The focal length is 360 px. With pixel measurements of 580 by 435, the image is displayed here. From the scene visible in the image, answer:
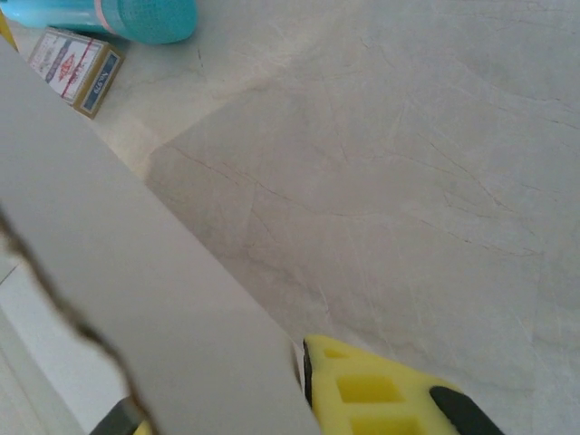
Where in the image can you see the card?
(136,299)

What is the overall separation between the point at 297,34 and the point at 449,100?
4.28 inches

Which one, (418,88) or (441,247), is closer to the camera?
(441,247)

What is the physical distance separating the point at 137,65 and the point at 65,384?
242 millimetres

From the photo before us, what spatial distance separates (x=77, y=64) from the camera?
281mm

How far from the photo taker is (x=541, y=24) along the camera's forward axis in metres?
0.18

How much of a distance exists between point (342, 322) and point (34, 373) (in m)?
0.23

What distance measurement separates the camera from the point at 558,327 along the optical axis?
0.15m

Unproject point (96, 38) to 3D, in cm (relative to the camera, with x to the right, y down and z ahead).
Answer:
(-16.2, -15.5, 30.2)

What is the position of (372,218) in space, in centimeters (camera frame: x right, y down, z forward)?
(4.6, 0.0, 19.1)

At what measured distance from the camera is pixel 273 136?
22.4 cm

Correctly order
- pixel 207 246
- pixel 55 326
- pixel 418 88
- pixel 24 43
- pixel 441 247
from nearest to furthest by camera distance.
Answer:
pixel 441 247 → pixel 418 88 → pixel 207 246 → pixel 55 326 → pixel 24 43

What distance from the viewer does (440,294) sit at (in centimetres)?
17.1

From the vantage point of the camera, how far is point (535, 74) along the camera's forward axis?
178 millimetres

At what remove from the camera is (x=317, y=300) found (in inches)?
7.54

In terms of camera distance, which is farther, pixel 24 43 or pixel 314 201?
pixel 24 43

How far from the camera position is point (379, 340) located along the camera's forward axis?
176 millimetres

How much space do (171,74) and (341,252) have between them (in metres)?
0.19
